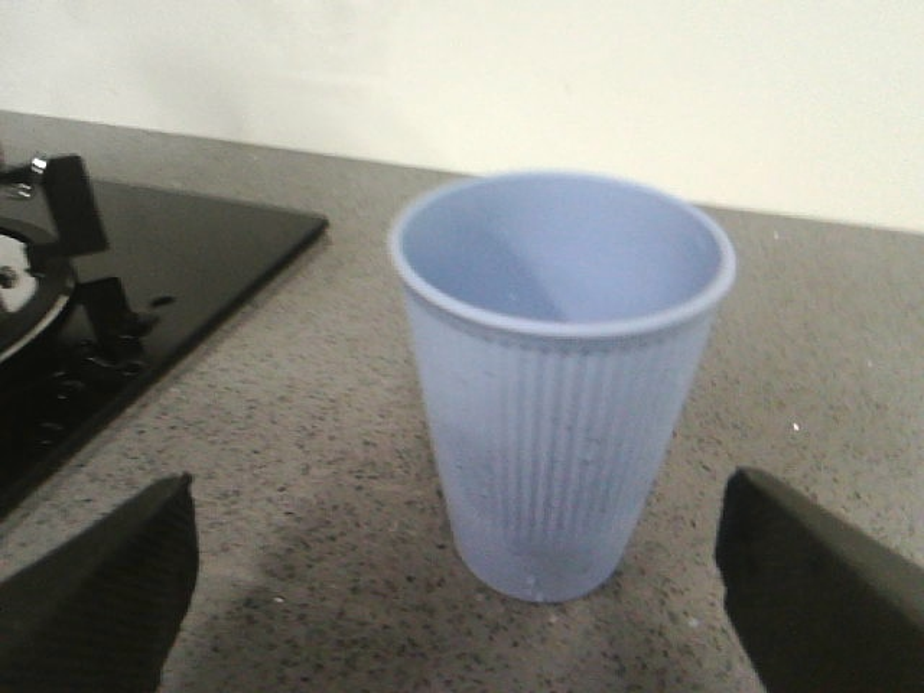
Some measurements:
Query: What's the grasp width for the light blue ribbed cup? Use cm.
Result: 7
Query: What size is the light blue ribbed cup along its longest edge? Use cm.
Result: 11
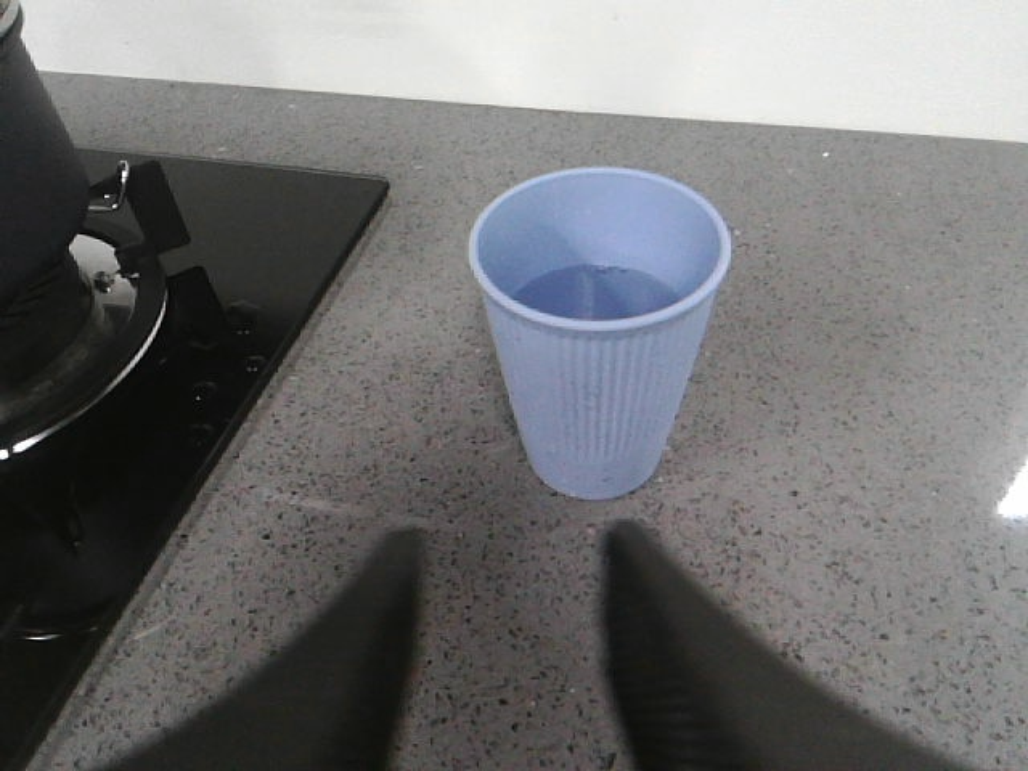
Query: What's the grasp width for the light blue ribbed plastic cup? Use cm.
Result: 7
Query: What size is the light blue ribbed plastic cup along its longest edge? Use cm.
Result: 11
